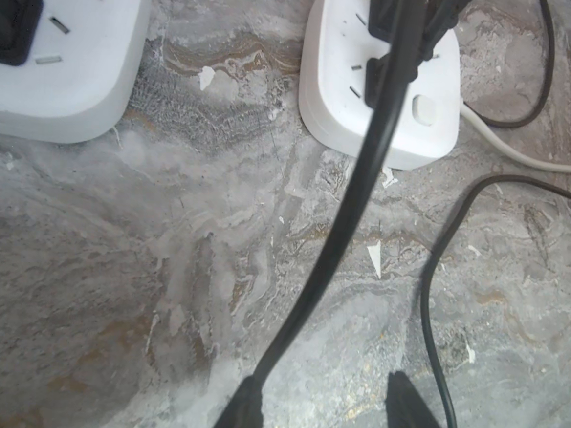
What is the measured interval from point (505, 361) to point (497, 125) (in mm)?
162

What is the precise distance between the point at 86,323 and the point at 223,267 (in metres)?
0.056

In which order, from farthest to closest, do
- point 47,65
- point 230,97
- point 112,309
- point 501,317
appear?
point 501,317 > point 230,97 > point 112,309 > point 47,65

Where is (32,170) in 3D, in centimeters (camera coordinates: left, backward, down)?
(9.9, -14.4, -1.7)

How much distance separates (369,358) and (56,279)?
0.149 meters

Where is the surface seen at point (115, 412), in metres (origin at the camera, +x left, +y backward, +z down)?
(0.066, -0.143, 0.074)

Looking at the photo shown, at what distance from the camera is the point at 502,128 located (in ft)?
0.785

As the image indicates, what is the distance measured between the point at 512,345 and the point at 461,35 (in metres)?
0.220

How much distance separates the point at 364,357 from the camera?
0.587 ft

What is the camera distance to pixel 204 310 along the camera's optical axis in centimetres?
15.7

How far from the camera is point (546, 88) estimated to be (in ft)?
0.863

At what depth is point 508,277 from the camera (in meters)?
0.223

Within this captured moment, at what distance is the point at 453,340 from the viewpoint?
20.0cm

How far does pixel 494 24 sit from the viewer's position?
256 mm

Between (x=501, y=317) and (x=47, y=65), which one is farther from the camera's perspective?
(x=501, y=317)

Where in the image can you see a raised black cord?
[351,186]

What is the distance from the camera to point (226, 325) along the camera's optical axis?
0.159m

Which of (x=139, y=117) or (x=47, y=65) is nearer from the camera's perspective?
(x=47, y=65)
